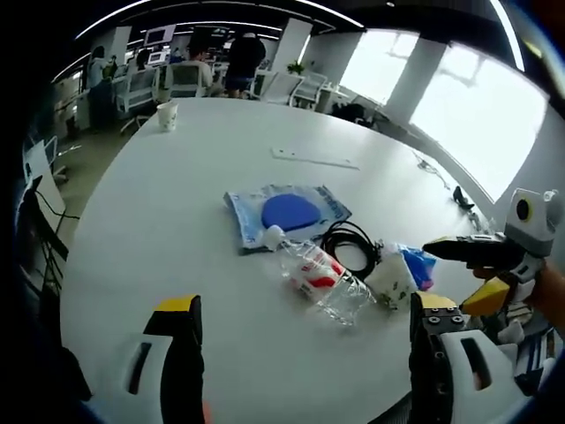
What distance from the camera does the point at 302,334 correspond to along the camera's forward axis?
204 millimetres

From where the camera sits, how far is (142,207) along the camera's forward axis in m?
0.24

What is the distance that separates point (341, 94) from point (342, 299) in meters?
3.46

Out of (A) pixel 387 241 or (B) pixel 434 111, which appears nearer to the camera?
(A) pixel 387 241

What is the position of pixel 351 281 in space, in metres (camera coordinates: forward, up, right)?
(0.222, -0.081, 0.065)

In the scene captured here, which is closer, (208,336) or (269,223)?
(208,336)

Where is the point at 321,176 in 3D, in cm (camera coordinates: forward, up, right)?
(47.0, 10.5, 5.4)

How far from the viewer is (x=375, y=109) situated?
2.37 metres

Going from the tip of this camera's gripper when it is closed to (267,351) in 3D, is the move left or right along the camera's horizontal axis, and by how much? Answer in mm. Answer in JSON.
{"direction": "left", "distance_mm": 37}

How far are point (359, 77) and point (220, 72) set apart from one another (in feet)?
9.18

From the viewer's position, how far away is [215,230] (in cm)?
26.8

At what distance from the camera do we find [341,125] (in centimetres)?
92.2

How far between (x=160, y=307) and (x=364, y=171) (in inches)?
24.34

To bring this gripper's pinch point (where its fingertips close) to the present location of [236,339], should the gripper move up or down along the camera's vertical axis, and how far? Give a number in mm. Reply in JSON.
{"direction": "down", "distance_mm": 92}

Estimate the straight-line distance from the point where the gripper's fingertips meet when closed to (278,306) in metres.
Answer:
0.12

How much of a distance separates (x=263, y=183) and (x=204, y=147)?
0.20 metres

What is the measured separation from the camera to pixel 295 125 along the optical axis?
68.7 cm

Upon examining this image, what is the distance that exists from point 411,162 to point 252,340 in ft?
3.82

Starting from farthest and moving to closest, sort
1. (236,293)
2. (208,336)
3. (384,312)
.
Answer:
(384,312), (236,293), (208,336)

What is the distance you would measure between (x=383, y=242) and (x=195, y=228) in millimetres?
354

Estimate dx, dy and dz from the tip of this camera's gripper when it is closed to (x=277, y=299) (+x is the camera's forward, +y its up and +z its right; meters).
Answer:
(0.104, -0.057, -0.028)

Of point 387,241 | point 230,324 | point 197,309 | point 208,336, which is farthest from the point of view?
point 387,241

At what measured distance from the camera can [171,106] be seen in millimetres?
376

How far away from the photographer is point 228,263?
0.24 m

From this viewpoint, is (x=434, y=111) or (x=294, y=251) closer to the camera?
(x=294, y=251)

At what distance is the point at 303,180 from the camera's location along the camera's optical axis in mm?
430

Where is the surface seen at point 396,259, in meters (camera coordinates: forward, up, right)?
(0.250, -0.063, 0.144)
